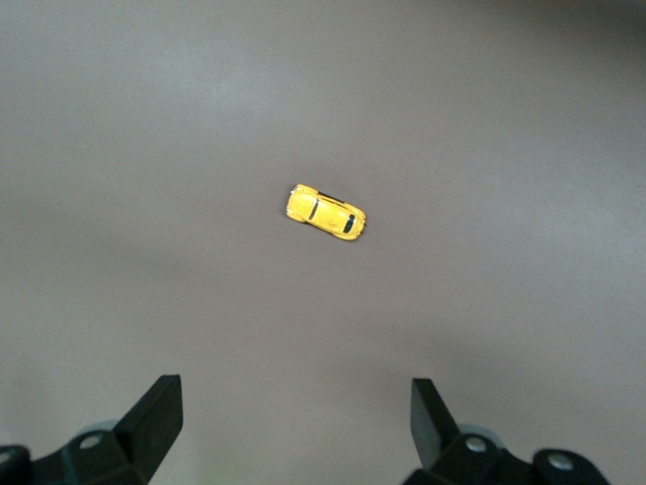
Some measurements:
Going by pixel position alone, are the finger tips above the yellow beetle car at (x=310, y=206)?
No.
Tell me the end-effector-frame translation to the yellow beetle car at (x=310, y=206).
0.6 centimeters left, 6.8 centimeters up, 35.5 centimeters forward.
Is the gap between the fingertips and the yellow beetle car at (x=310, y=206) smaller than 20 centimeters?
No.
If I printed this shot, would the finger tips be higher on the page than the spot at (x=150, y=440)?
Yes.
